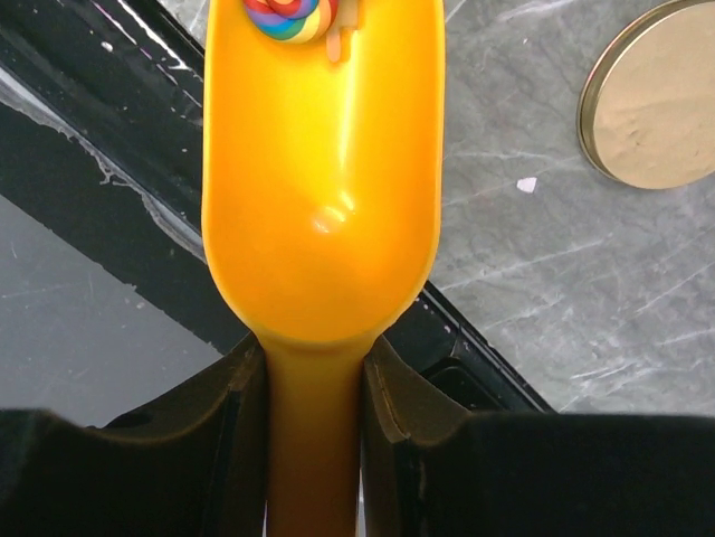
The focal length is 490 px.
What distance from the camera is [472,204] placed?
0.842ft

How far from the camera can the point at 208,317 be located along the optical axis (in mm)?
280

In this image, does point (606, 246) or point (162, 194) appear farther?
point (606, 246)

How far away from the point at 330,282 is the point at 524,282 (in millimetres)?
194

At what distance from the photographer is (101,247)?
0.828 feet

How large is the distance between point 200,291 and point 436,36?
0.198 m

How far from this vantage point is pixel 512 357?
1.030ft

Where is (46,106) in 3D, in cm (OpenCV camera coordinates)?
(-14.3, -7.4, 21.5)

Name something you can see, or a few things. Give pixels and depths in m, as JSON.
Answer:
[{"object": "orange scoop", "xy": [324, 169], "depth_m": 0.130}, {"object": "round gold lid", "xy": [680, 95], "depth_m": 0.222}]

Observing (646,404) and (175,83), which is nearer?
(175,83)

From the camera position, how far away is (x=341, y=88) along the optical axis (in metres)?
0.129

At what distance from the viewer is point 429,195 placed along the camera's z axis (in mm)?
121

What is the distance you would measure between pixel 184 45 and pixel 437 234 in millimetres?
159

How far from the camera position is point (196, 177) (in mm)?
239

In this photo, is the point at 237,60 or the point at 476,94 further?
the point at 476,94

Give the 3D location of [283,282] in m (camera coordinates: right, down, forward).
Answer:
(-0.018, 0.003, 0.118)

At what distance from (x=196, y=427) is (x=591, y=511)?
50 millimetres

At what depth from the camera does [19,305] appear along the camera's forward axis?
271 millimetres
